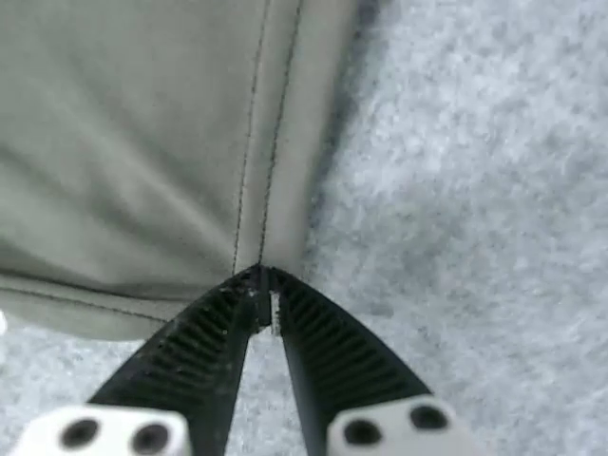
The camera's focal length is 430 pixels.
How distant is pixel (463, 388) from the shirt located at (142, 143) (centimeters)? roughly 13.4 centimetres
Which sits closer to the camera, the shirt located at (142, 143) or pixel (118, 436), in this frame? Pixel (118, 436), it seems.
Estimate how far from the lens pixel (200, 275) is. I need it in centimeters. Around 13.9 centimetres.
Am I right that pixel (463, 388) is closer to the camera than pixel (570, 76), or not? Nope.
How much distance separates the camera from pixel (239, 200) (centimeters)? About 12.7 centimetres from the camera.
In three-dimensional space, how far apart are pixel (239, 200) and pixel (200, 275) (centimeters)? It comes to 3.0 centimetres.
How far do you reckon pixel (570, 76) is from pixel (103, 221) (centimeters)? I get 13.5 centimetres.
What distance separates pixel (118, 436) from pixel (468, 202) (centimeters)? It comes to 10.1 centimetres.
